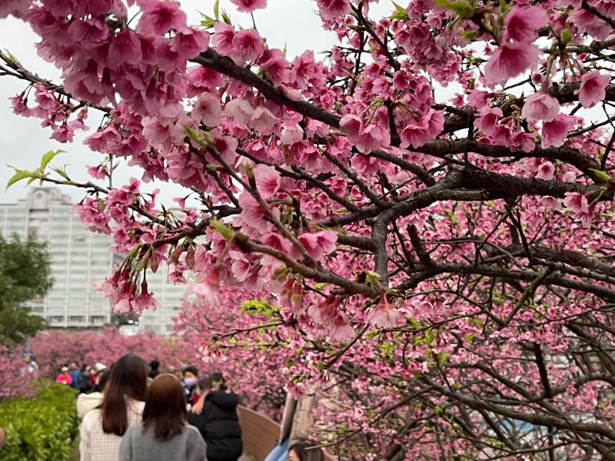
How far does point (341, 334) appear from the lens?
51.1 inches

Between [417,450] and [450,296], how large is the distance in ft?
6.96

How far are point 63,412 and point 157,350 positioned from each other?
1899cm

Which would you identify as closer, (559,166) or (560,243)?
(559,166)

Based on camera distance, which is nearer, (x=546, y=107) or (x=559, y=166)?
(x=546, y=107)

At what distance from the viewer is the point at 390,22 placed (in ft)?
9.59

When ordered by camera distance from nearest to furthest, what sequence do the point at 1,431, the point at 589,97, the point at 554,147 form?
the point at 589,97 → the point at 554,147 → the point at 1,431

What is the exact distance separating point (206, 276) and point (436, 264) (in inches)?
53.9

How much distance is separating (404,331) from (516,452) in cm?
82

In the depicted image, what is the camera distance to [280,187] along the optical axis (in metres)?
1.32

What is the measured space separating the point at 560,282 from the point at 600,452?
1530 mm

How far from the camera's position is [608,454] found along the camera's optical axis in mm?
2908

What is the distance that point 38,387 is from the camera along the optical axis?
1497 centimetres

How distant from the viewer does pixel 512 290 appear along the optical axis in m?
5.91

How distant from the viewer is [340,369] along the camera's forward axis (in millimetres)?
6383

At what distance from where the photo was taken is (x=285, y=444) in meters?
4.59

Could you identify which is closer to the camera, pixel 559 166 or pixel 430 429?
pixel 559 166

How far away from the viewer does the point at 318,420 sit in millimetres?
8062

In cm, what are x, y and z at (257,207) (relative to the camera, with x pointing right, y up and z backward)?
(-11, 5, -123)

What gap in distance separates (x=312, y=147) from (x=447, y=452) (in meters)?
5.51

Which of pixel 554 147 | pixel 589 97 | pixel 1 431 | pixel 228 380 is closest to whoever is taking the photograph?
pixel 589 97

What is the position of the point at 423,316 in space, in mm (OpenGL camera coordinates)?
(751, -556, -3762)

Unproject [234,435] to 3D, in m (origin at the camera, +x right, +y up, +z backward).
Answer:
(-0.80, -2.24, -6.32)
